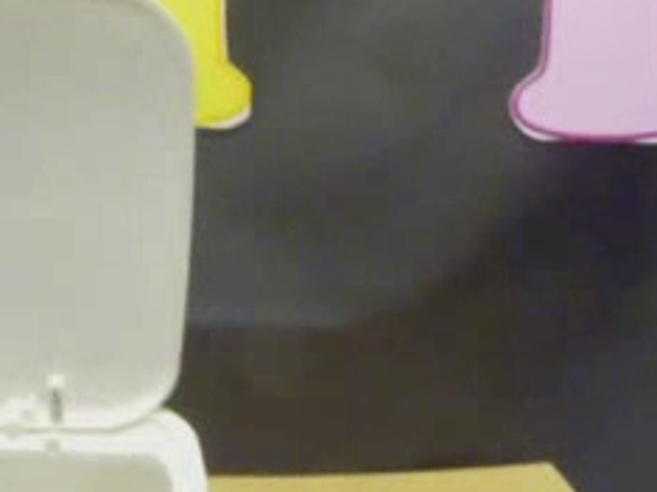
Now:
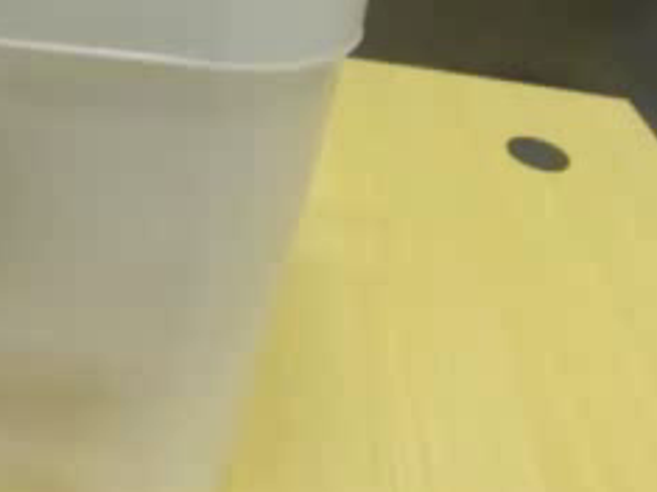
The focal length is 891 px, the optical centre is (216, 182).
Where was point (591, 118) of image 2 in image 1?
out of view
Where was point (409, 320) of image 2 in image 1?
out of view
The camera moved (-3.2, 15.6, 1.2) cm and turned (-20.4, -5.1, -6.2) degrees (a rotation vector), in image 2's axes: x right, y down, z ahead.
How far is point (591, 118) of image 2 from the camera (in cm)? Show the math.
Same point in image 1: out of view, so can't triangulate
Depth by eye: about 78.9 cm
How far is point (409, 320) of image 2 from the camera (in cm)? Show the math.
Same point in image 1: out of view, so can't triangulate
Depth by eye: about 50.9 cm
